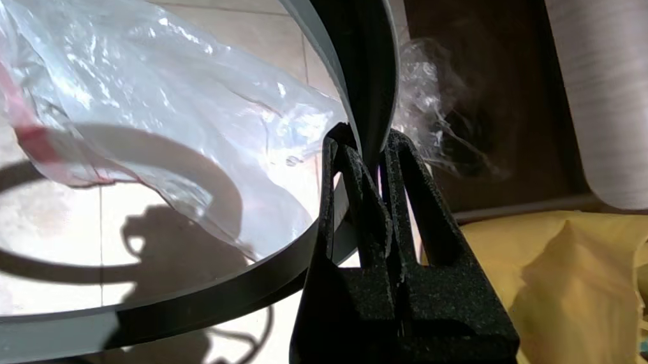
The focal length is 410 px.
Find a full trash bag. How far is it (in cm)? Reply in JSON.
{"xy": [155, 102], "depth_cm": 39.5}
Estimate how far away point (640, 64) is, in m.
0.389
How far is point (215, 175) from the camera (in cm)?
43.0
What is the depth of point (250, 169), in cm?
48.4
